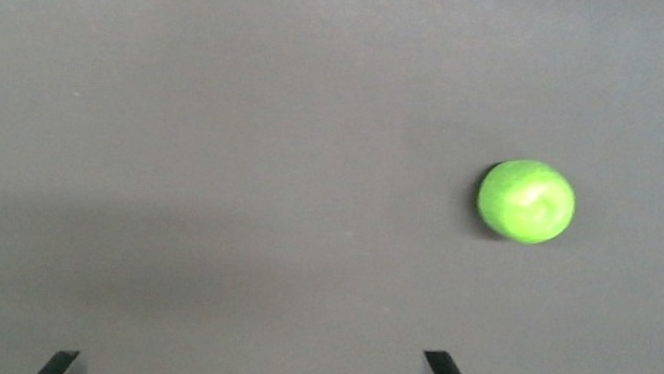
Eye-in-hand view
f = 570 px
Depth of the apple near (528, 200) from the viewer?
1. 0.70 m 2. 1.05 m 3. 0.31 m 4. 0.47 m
4
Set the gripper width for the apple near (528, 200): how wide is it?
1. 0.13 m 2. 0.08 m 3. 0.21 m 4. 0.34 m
2
